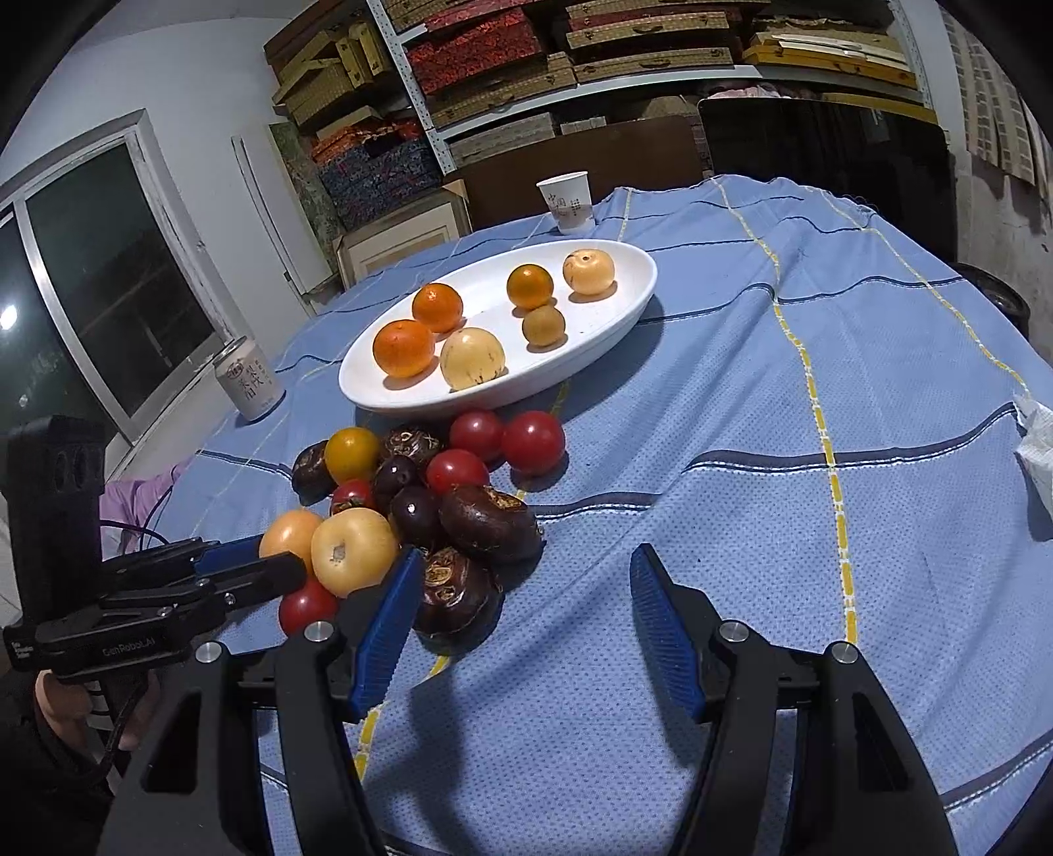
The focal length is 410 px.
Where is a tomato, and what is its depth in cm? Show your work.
Location: (534, 443)
Edge pixels: (533, 411), (533, 477)
Size in the image = 477 − 411 = 66 px
Real size ≈ 3.0 cm
Depth = focal length × real size ÷ size in the image = 410 × 3.0 ÷ 66 = 18.6 cm
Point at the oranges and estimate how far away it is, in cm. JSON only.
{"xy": [403, 347], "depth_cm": 27.4}
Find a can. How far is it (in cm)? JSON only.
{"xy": [251, 389], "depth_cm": 37.7}
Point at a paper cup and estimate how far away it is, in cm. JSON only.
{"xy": [568, 201], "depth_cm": 47.1}
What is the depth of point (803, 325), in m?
0.21
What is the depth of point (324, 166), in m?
1.30
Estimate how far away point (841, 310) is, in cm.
20.1
